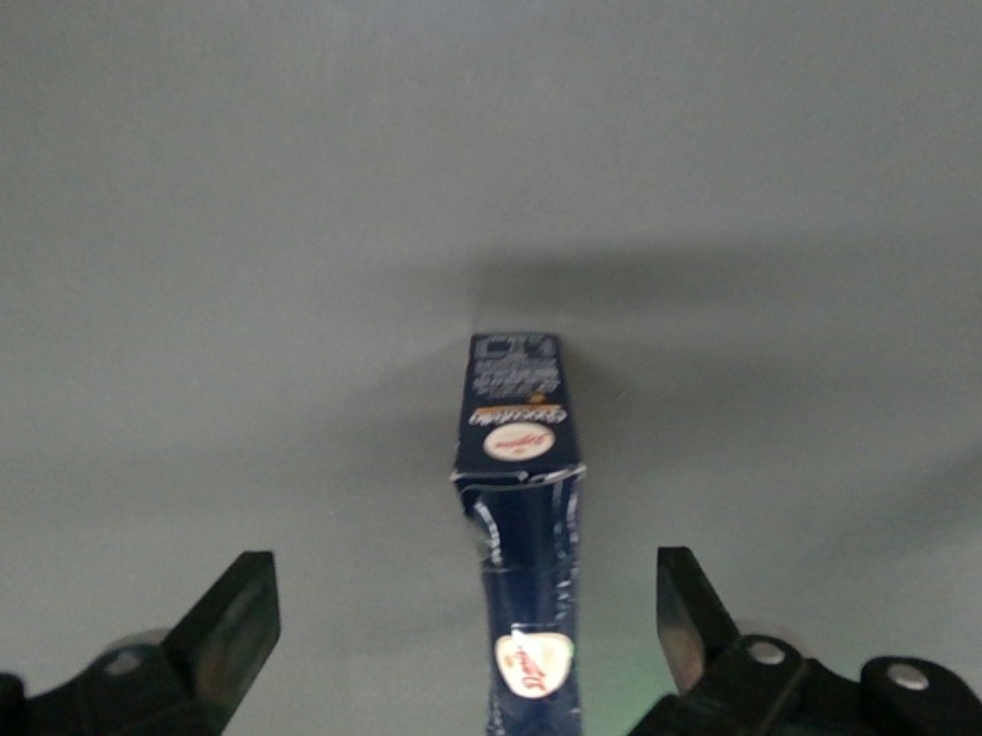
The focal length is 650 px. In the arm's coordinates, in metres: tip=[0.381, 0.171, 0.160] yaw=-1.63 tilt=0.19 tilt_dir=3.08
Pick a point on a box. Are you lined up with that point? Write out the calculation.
Box: pixel (525, 518)
Where the gripper would land: (473, 421)
Gap right in the picture ≈ 0.018 m
Gap up in the picture ≈ -0.021 m
Picture right, in the arm's axes = (cos(yaw), sin(yaw)) = (cos(-1.63), sin(-1.63)) = (-0.059, -0.998)
Picture up, in the arm's axes = (-sin(yaw), cos(yaw)) = (0.998, -0.059)
Move = gap right * picture right + gap up * picture up = 0.018 * (-0.059, -0.998) + (-0.021) * (0.998, -0.059) = (-0.022, -0.017) m
Goal = tip + move = (0.381, 0.171) + (-0.022, -0.017) = (0.359, 0.154) m
Length of the move = sqrt((-0.022)^2 + (-0.017)^2) = 0.028 m
Lined up (within 0.02 m)? 0.028 >= 0.02, so no
